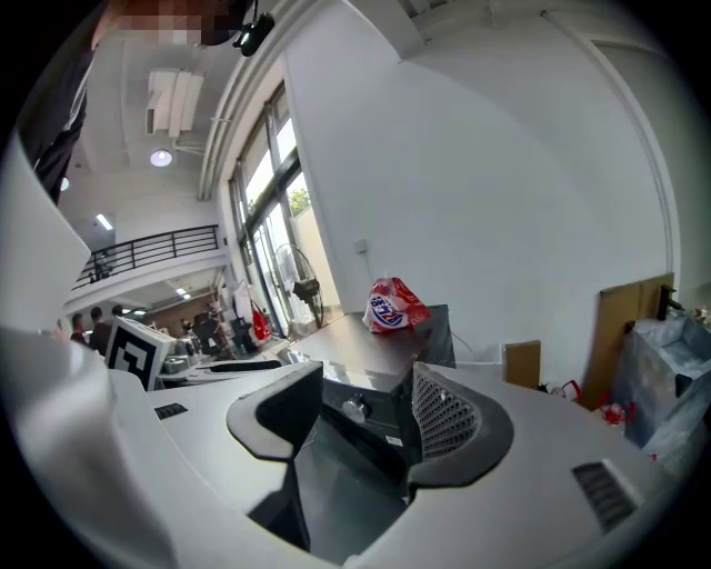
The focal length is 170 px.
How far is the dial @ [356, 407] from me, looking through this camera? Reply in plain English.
The z-distance from the camera to the dial @ [356, 407] is 32.2 cm.
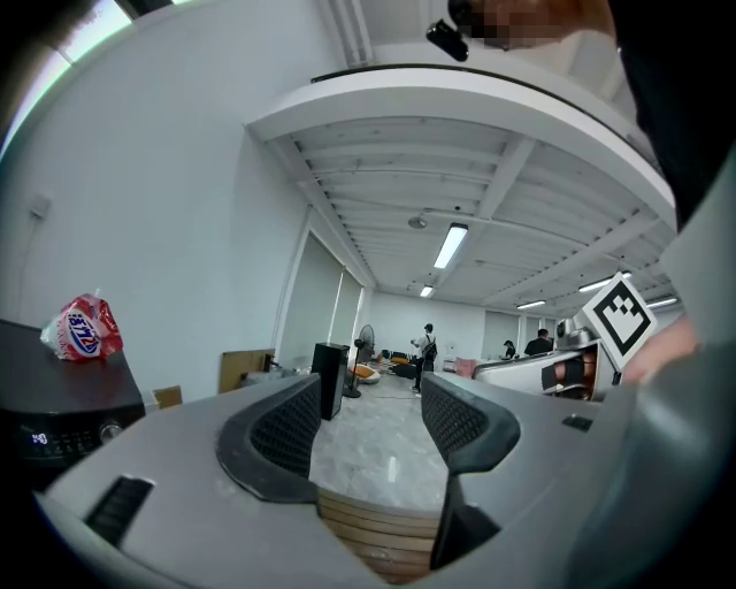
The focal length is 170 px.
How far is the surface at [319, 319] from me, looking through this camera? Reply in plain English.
The z-distance from the camera to the surface at [319, 319] is 291.7 cm.
